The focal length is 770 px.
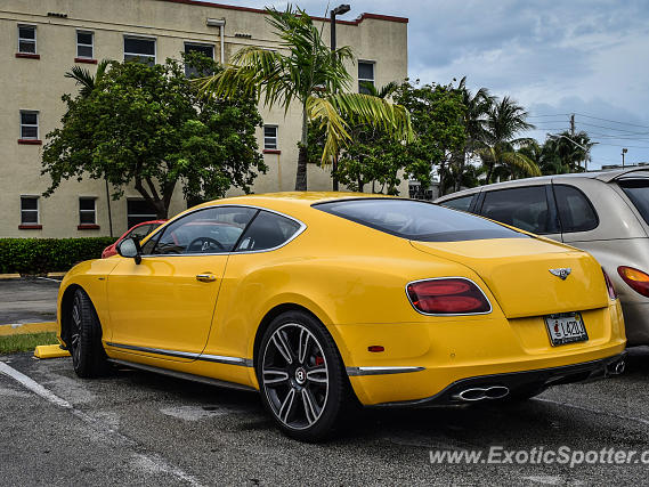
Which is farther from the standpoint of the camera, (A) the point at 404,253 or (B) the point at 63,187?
(B) the point at 63,187

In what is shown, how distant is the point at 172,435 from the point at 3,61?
1054 inches

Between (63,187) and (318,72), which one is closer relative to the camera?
(318,72)

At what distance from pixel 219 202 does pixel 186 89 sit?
2141 centimetres

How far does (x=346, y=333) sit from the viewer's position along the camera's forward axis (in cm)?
407

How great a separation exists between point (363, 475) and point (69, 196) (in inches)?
1056

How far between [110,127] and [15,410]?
63.6 ft

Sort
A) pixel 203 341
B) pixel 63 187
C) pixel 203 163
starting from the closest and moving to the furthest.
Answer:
pixel 203 341 → pixel 203 163 → pixel 63 187

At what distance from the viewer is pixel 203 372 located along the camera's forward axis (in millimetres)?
5081

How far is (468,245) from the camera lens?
431 cm

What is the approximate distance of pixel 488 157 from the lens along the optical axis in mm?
45152

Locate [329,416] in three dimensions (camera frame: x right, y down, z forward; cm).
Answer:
(2, 94, 416)

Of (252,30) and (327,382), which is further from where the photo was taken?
(252,30)

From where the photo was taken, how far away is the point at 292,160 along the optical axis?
108 feet

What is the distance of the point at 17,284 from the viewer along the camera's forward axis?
69.2 feet

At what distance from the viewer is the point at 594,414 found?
497 centimetres

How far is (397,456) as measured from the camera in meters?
4.05

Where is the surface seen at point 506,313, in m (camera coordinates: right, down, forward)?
(0.95, 0.36, 3.97)

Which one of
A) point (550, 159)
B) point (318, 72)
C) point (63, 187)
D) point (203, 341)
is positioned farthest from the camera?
point (550, 159)

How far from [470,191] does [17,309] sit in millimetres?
9254

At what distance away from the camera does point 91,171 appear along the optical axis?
24380 mm

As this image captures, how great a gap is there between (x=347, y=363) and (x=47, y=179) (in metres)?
26.4

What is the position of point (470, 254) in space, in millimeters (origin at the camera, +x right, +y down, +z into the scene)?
(790, 62, 4132)
